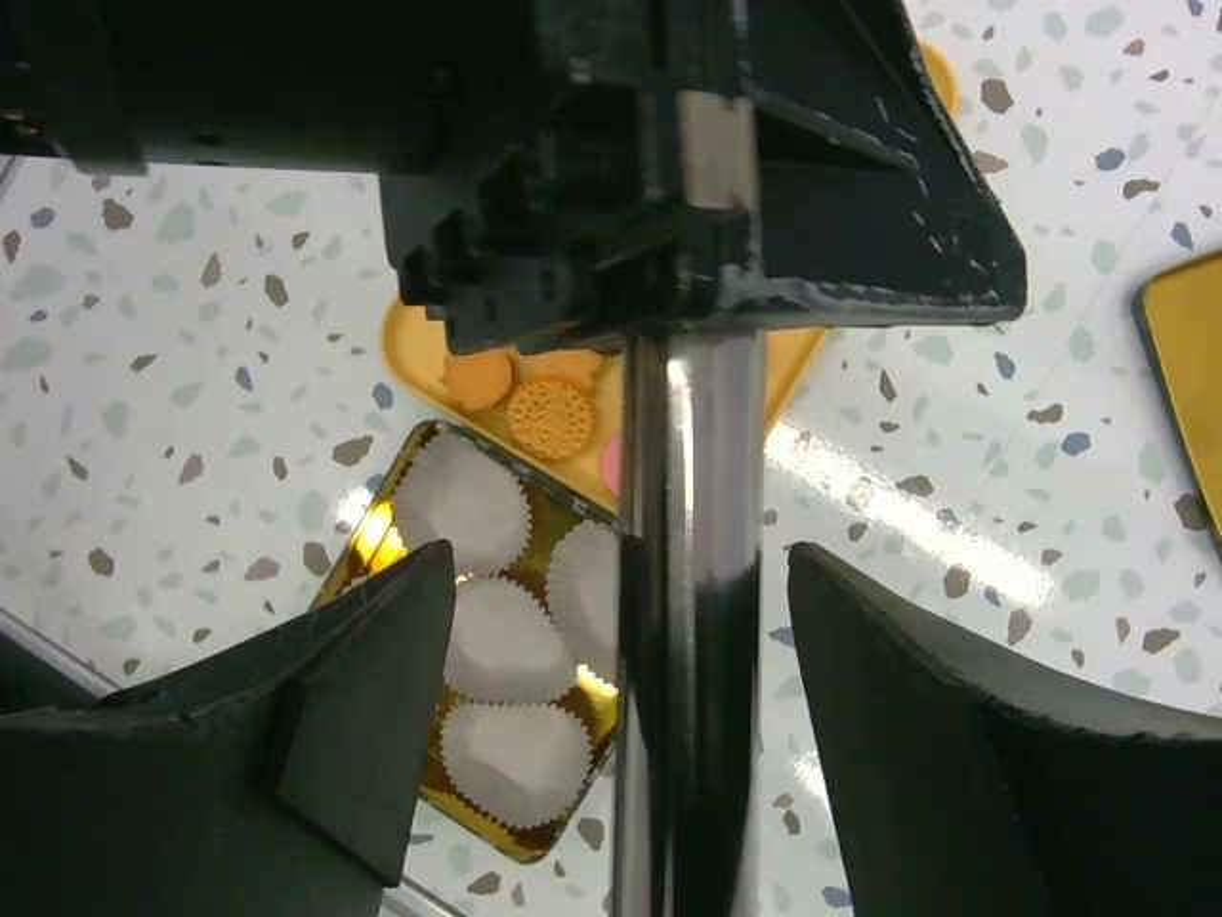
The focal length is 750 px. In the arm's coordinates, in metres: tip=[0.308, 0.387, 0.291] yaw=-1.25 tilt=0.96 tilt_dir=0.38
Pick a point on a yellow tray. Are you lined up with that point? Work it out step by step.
Yellow tray: pixel (413, 342)
Where the gripper would land if it went straight down: (662, 542)
Error right in the picture: about -0.143 m
Error up in the picture: about 0.114 m
Picture right, in the arm's axes = (cos(yaw), sin(yaw)) = (cos(-1.25), sin(-1.25)) = (0.315, -0.949)
Picture up, in the arm's axes = (-sin(yaw), cos(yaw)) = (0.949, 0.315)
Move = error right * picture right + error up * picture up = -0.143 * (0.315, -0.949) + 0.114 * (0.949, 0.315) = (0.063, 0.172) m
Goal = tip + move = (0.308, 0.387) + (0.063, 0.172) = (0.371, 0.559) m
Distance to move = sqrt(0.063^2 + 0.172^2) = 0.183 m
Lined up (within 0.02 m)? 0.183 >= 0.02, so no
